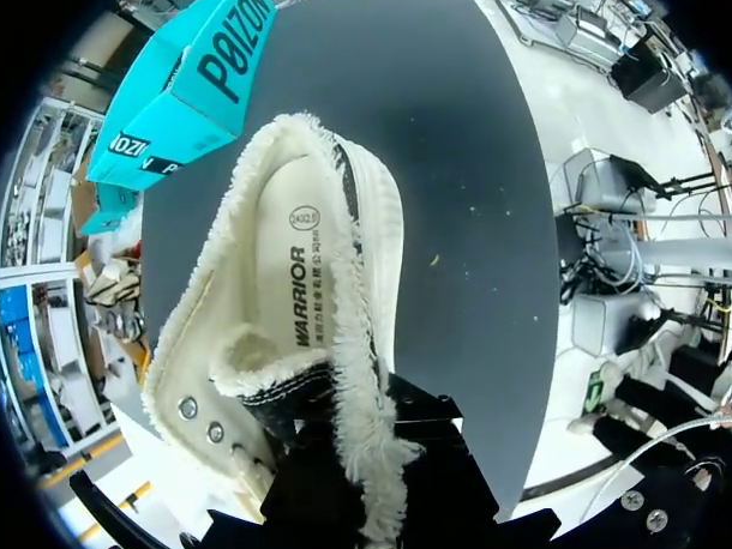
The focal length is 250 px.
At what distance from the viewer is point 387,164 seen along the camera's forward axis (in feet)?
0.899

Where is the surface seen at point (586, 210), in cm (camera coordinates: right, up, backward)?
(82.9, 25.8, -67.0)

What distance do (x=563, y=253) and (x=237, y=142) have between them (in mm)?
1072

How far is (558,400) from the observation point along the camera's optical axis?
2.936 ft

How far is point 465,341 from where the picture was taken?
0.862 feet

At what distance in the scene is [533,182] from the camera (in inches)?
9.58

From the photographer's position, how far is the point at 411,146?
0.269 meters

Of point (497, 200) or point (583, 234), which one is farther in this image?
point (583, 234)

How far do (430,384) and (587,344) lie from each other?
34.85 inches

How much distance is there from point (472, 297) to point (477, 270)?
0.101 ft

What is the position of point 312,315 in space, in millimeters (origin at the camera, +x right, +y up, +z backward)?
(-23, -17, -105)

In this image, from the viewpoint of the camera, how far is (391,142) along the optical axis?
10.72 inches

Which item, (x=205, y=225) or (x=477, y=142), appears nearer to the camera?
(x=477, y=142)

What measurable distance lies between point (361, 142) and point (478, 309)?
0.239 meters

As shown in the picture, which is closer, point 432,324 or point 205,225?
point 432,324

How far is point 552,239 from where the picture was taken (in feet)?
0.790

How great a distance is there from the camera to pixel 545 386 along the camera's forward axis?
24.4 centimetres

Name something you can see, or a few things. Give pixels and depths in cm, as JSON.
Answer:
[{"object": "insole", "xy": [299, 289], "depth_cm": 10.6}]
